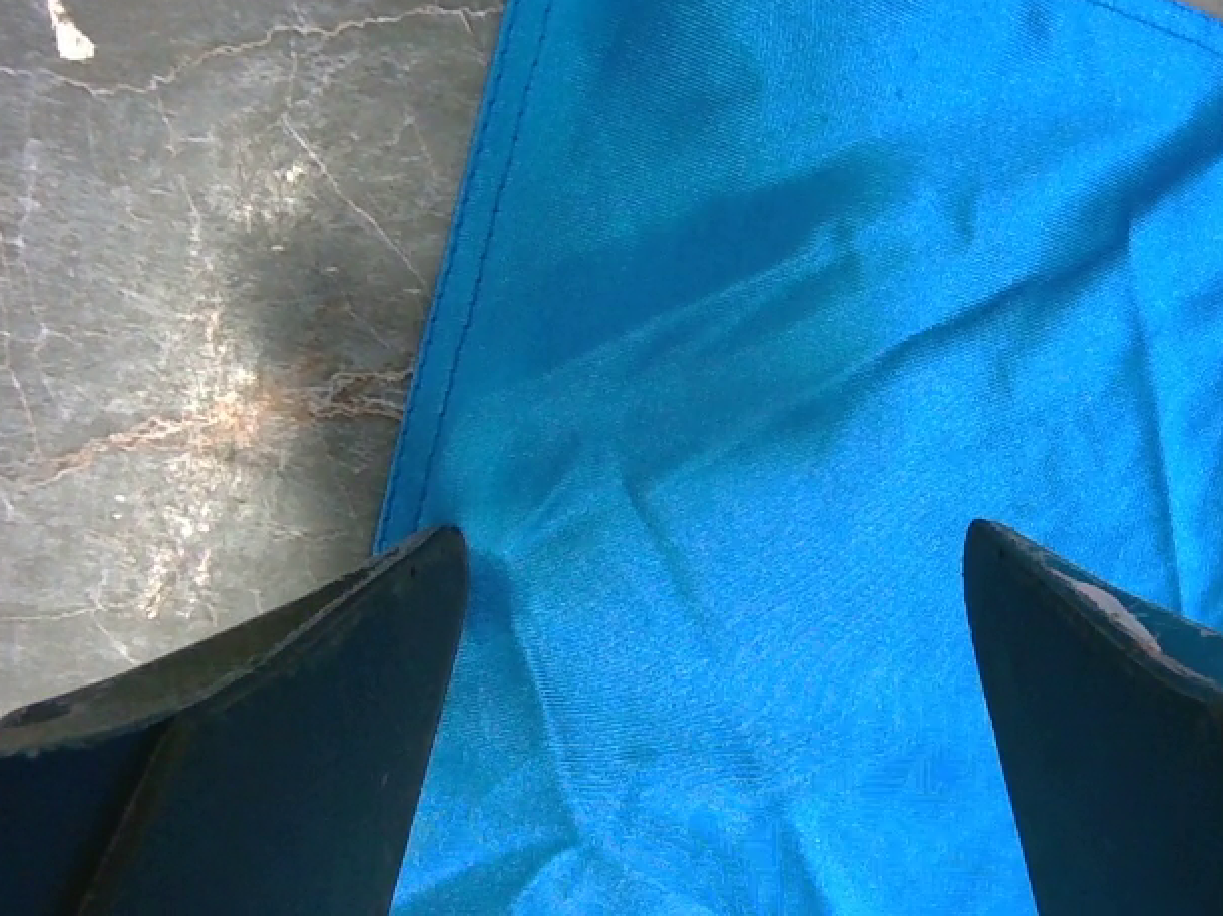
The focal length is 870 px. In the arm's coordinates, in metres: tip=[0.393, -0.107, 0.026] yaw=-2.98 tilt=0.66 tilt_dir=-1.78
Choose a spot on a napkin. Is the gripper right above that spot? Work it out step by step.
Napkin: pixel (903, 315)
Going straight down, the gripper lands at: (688, 514)
Error right in the picture ≈ 0.041 m
Error up in the picture ≈ 0.037 m
Picture right, in the arm's axes = (cos(yaw), sin(yaw)) = (cos(-2.98), sin(-2.98)) = (-0.987, -0.161)
Picture up, in the arm's axes = (-sin(yaw), cos(yaw)) = (0.161, -0.987)
Move = error right × picture right + error up × picture up = 0.041 × (-0.987, -0.161) + 0.037 × (0.161, -0.987) = (-0.035, -0.043) m
Target = tip + move = (0.393, -0.107) + (-0.035, -0.043) = (0.358, -0.150) m
Length of the move = √((-0.035)² + (-0.043)²) = 0.055 m
Lined up (within 0.02 m)? 0.055 ≥ 0.02, so no
